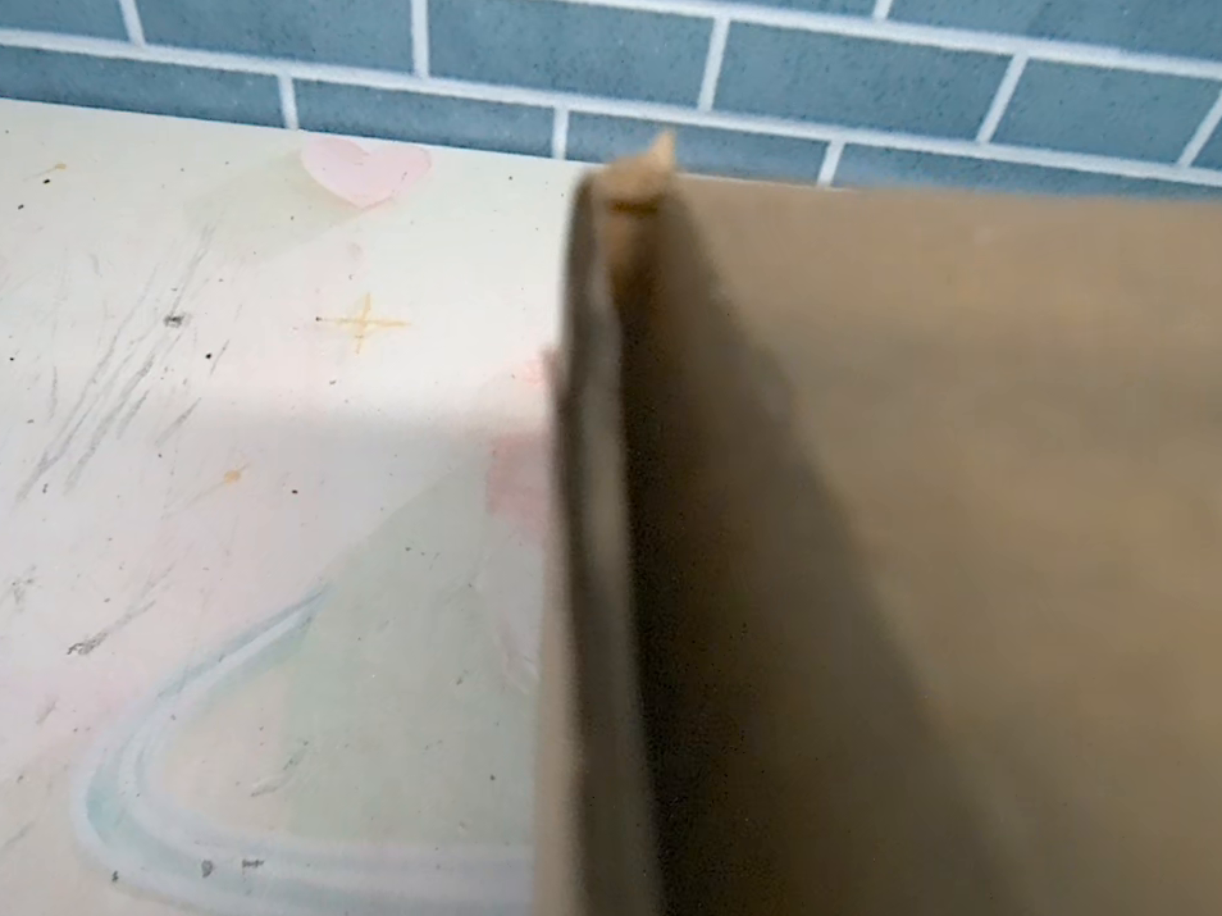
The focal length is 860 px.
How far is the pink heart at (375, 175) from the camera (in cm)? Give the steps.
True span ~ 4.7 cm
Endpoints: (303, 166), (418, 181)
Span in the image = sqrt((418 - 303)**2 + (181 - 166)**2) = 116 px
Depth = focal length * true span / span in the image = 860 * 4.7 / 116 = 34.8 cm
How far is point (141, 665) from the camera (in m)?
0.212
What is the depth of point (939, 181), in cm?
40.5
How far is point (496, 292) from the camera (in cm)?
31.2
